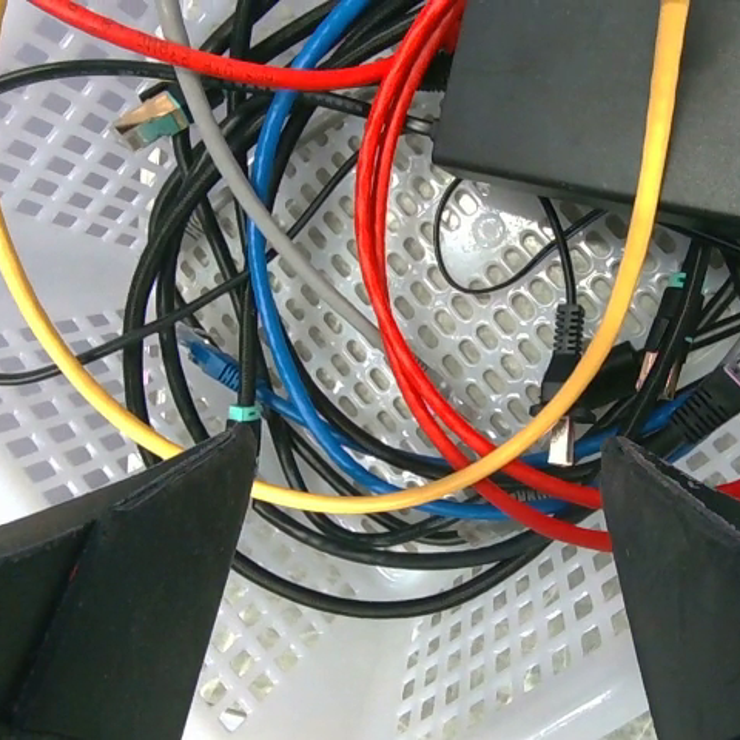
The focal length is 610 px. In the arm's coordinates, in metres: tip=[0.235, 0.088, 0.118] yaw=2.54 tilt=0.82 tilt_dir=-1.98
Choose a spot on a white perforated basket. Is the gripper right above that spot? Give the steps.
White perforated basket: at (67, 170)
Going straight down, the gripper lands at: (467, 413)
Gap right in the picture ≈ -0.143 m
Gap up in the picture ≈ 0.085 m
Picture right, in the arm's axes = (cos(yaw), sin(yaw)) = (cos(2.54), sin(2.54)) = (-0.824, 0.566)
Picture up, in the arm's axes = (-sin(yaw), cos(yaw)) = (-0.566, -0.824)
Move = gap right × picture right + gap up × picture up = -0.143 × (-0.824, 0.566) + 0.085 × (-0.566, -0.824) = (0.070, -0.151) m
Target = tip + move = (0.235, 0.088) + (0.070, -0.151) = (0.305, -0.063) m
Length of the move = √(0.070² + (-0.151)²) = 0.166 m
Lined up (within 0.02 m)? 0.166 ≥ 0.02, so no
